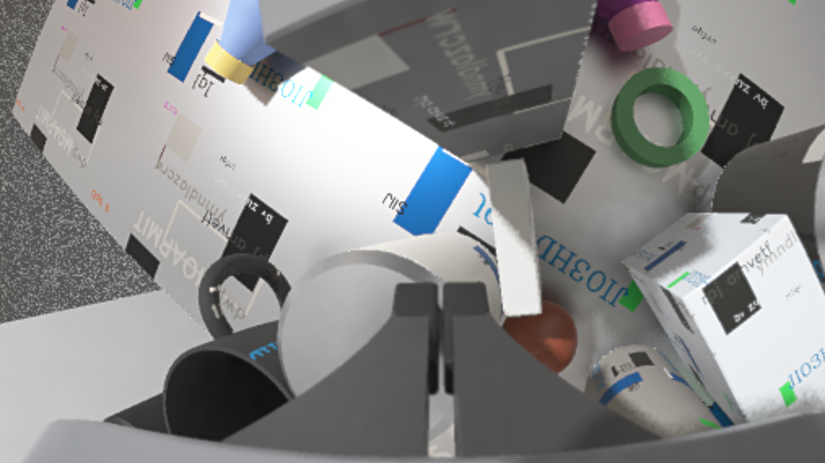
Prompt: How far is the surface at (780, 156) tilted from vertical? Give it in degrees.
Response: About 0°.

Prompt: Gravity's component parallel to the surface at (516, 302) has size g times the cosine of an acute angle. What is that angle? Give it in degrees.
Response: About 90°.

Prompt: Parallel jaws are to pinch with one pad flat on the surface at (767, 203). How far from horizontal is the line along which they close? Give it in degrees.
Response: About 0°.

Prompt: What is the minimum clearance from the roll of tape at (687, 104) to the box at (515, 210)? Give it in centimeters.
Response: About 5cm.

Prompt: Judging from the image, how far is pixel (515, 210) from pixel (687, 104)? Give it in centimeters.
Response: About 12cm.

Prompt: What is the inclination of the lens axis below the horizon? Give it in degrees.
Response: About 74°.

